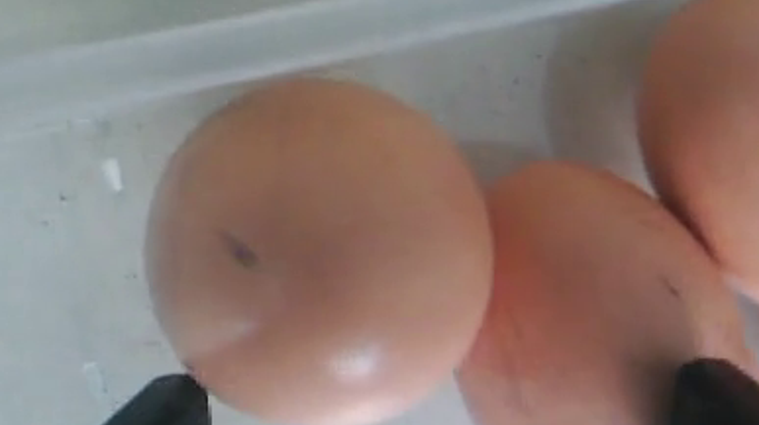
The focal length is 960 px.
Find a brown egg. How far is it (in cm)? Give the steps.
Position in the image: (320, 241)
Opposite edges: (148, 254), (491, 254)
Size in the image = 491 − 148 = 343 px
Physical size ≈ 4.2 cm
Distance from the camera = focal length × physical size ÷ size in the image = 960 × 4.2 ÷ 343 = 11.8 cm
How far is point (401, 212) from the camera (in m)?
0.112
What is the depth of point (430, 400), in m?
0.166
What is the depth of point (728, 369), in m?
0.113
